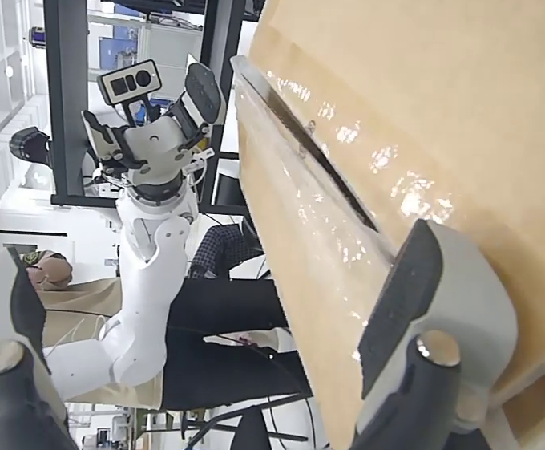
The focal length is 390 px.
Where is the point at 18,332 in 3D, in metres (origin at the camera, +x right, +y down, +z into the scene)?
(-0.057, 0.025, 0.081)

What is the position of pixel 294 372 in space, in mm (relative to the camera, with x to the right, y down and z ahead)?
(51, 427, 1126)

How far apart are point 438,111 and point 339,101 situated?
2.37 inches

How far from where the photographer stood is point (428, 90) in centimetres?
13.0

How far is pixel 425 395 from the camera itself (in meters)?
0.073

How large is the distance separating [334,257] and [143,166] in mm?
254

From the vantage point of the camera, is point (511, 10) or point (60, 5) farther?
point (60, 5)

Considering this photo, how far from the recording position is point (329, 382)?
0.651ft

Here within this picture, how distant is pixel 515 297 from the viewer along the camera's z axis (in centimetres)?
9.6

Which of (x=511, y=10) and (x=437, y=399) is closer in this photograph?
(x=437, y=399)

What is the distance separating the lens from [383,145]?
0.485ft

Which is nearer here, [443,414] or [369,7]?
[443,414]

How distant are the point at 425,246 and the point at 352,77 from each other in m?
0.102

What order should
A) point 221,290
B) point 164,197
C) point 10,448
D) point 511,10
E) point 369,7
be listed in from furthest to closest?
point 221,290 > point 164,197 > point 369,7 > point 511,10 > point 10,448

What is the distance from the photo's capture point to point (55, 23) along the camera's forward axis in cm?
63.2

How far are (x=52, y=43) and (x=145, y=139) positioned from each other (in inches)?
17.81

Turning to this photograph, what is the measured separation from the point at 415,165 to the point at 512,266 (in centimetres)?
4.6

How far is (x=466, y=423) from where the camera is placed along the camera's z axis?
8.0cm

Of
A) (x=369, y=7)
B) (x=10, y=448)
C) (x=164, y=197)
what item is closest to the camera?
(x=10, y=448)

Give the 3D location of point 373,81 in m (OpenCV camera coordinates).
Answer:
(0.039, -0.055, 0.157)

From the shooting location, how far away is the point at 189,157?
41.1 cm

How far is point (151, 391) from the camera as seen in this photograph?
84.1 centimetres

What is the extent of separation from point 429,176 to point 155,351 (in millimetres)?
620
